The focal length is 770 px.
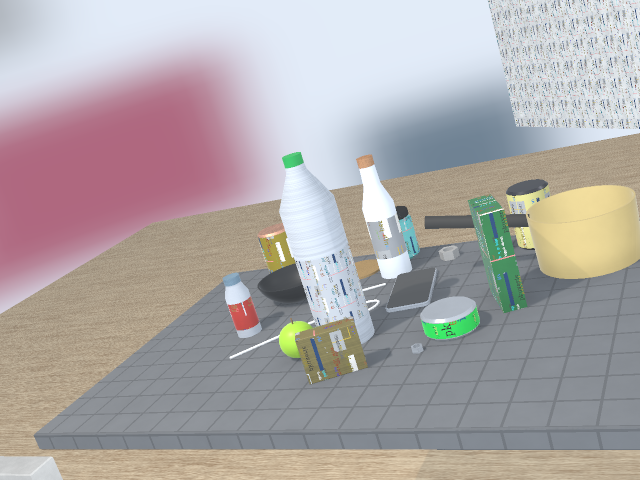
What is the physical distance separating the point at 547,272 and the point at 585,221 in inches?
4.72

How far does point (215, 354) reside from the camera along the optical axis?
134.9 cm

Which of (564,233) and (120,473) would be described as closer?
(564,233)

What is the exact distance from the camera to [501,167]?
5.657 metres

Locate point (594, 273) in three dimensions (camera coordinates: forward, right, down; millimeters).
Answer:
(1190, 423, 52)

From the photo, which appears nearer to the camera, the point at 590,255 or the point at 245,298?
the point at 590,255

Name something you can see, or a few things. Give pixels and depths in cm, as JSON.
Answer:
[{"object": "box", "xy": [497, 253], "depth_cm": 113.6}, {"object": "can", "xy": [450, 318], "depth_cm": 112.1}]

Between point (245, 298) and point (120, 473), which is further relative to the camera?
point (120, 473)

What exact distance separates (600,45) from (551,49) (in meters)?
0.535

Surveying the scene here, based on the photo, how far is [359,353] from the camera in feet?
3.674

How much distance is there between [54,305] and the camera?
5692mm

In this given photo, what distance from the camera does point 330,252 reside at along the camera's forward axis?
116.6 cm

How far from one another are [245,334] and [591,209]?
639 mm

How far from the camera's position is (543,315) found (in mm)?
1119

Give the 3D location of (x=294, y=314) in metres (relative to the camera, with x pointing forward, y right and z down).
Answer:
(1.420, -0.047, 0.137)

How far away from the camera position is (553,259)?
1.219 m

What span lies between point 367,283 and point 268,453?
5.044 ft

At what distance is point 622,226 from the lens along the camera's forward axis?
1173mm
